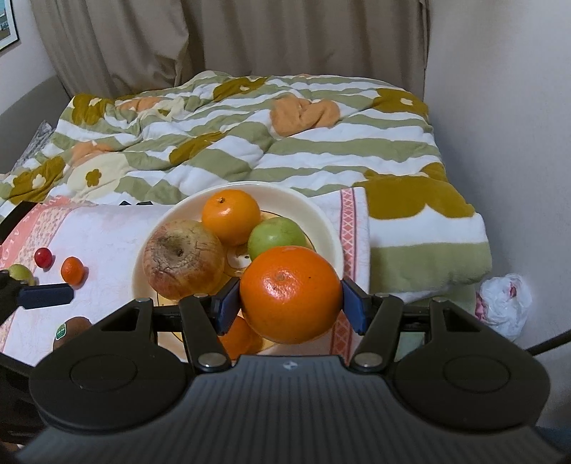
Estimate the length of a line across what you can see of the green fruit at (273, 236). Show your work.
Physical span ≈ 4.8 cm
Endpoints: (247, 242), (301, 230)
Apparent span = sqrt((301 - 247)^2 + (242 - 230)^2) = 55 px
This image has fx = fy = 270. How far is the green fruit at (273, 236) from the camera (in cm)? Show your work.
Distance from the camera = focal length * physical span / apparent span = 270 * 4.8 / 55 = 23.6 cm
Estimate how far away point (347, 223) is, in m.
0.283
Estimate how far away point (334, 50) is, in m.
1.082
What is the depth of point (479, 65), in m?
0.521
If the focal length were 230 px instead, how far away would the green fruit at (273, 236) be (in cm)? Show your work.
Distance from the camera = focal length * physical span / apparent span = 230 * 4.8 / 55 = 20.1 cm
